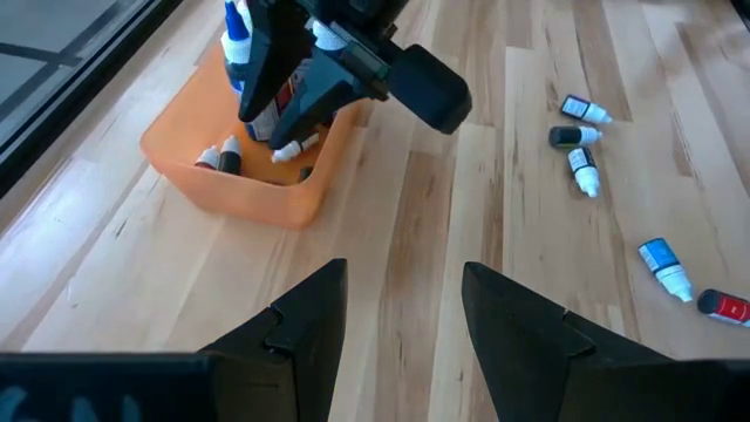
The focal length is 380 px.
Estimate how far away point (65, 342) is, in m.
0.249
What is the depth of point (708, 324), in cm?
27.5
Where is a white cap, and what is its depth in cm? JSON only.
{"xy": [673, 279], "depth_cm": 27.9}
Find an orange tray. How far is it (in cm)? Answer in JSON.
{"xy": [264, 197], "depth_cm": 26.5}
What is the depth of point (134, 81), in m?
0.390
